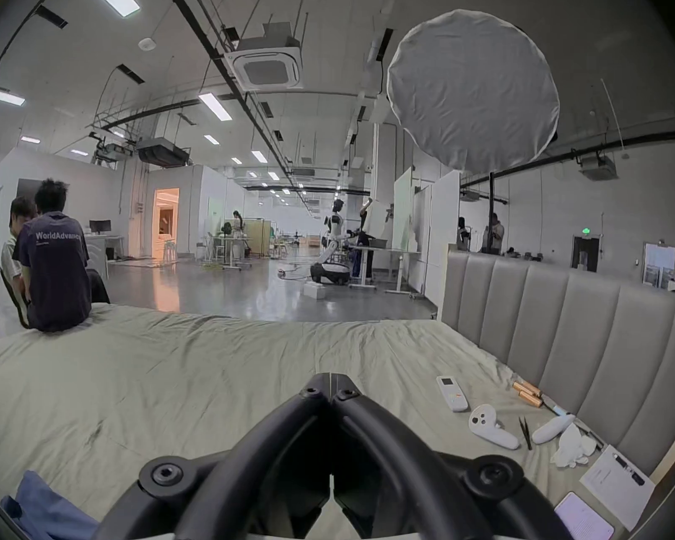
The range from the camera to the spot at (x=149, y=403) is 36 centimetres.
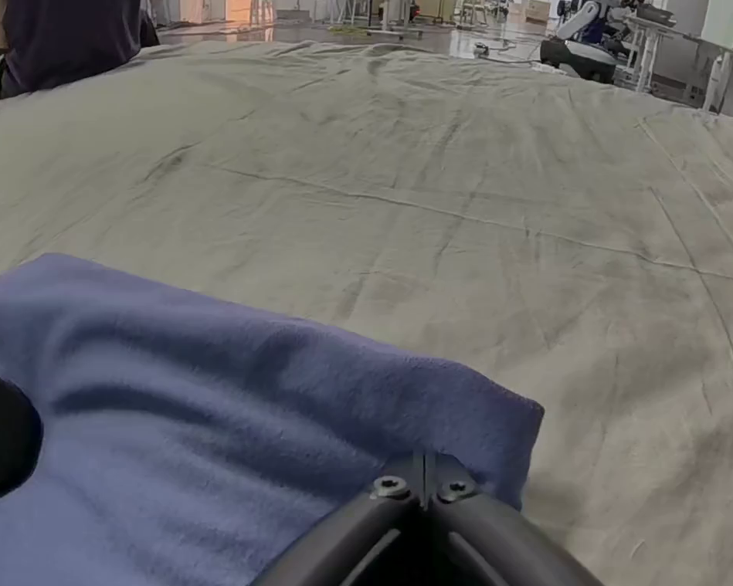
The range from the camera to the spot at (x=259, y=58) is 75 centimetres.
